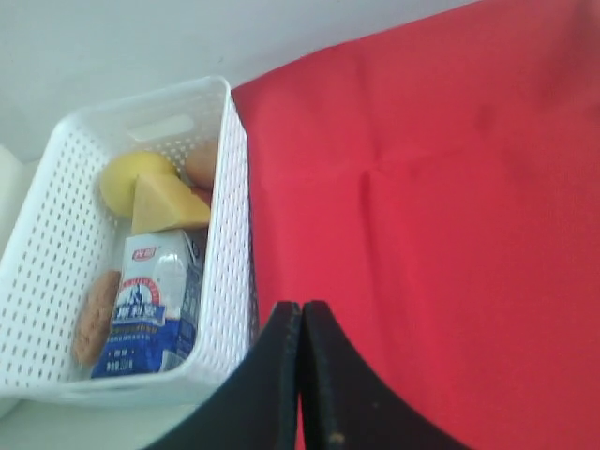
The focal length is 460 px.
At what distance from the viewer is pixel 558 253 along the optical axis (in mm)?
269

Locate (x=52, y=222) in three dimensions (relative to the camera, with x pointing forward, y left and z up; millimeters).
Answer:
(329, 173, -11)

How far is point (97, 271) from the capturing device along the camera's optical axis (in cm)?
36.1

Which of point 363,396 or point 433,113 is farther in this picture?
point 433,113

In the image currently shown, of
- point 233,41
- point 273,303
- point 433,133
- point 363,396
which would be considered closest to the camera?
point 363,396

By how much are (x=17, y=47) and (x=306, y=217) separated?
0.936 ft

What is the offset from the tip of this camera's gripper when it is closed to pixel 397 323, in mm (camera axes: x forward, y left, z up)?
(151, -56, -35)

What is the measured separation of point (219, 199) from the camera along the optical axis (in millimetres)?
271

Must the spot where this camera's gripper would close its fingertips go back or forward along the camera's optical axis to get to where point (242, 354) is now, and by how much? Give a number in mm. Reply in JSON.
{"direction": "forward", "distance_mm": 153}

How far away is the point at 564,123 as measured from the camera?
0.311 m

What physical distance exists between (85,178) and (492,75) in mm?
321

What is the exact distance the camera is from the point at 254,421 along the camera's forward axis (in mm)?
67

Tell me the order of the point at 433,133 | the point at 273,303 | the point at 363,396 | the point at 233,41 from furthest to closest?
the point at 233,41 > the point at 433,133 > the point at 273,303 > the point at 363,396

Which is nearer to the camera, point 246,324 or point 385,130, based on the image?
point 246,324

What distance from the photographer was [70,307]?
330 mm

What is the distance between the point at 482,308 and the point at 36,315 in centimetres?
27.7

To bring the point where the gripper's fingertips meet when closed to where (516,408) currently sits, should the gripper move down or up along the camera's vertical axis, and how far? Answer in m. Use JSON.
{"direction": "down", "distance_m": 0.067}

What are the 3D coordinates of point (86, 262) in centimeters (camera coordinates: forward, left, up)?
(35.3, 16.0, -4.2)

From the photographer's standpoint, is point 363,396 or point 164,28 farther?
point 164,28

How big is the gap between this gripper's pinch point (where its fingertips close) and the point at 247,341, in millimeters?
175

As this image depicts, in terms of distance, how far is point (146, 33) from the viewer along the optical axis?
38.8 cm

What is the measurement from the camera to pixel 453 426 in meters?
0.238

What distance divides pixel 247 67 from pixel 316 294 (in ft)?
0.776

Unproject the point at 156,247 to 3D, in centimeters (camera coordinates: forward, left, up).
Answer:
(31.1, 9.5, -2.7)

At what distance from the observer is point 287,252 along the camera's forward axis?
0.997 ft

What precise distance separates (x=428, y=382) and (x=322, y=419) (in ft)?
0.669

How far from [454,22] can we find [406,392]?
0.274 metres
